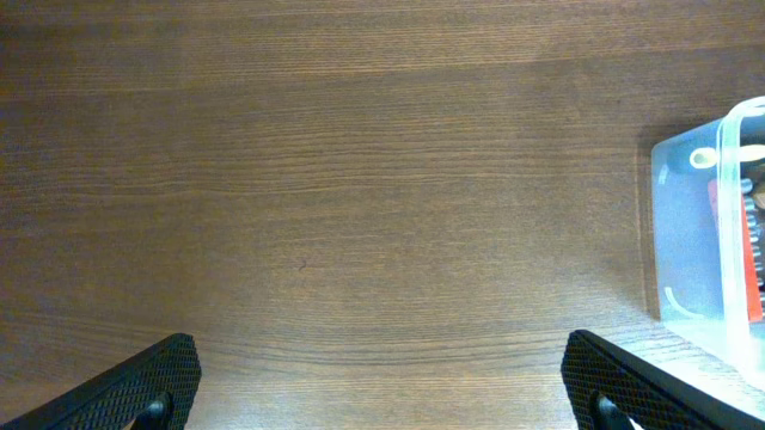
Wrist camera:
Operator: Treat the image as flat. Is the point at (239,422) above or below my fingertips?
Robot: below
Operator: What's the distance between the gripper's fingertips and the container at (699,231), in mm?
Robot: about 318 millimeters
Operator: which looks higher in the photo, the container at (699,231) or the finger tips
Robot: the container at (699,231)
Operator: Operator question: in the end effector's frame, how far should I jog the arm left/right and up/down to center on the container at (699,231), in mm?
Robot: 245 millimeters to the right; 69 millimeters down
